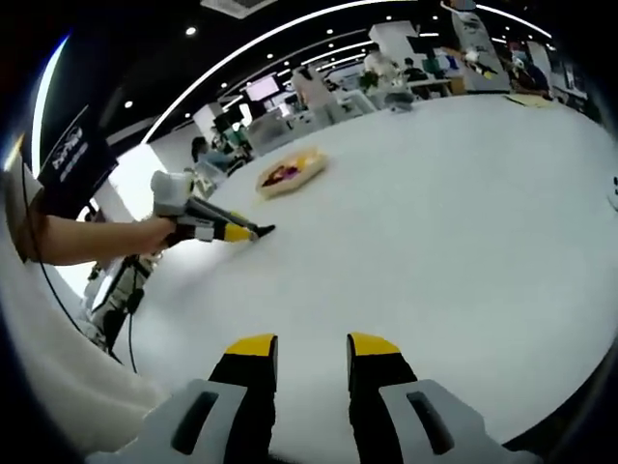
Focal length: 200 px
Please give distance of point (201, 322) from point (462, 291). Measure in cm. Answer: ~31.4 centimeters
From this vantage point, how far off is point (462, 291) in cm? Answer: ~14.3 centimeters
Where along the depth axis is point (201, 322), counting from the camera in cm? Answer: ~24.0 centimeters
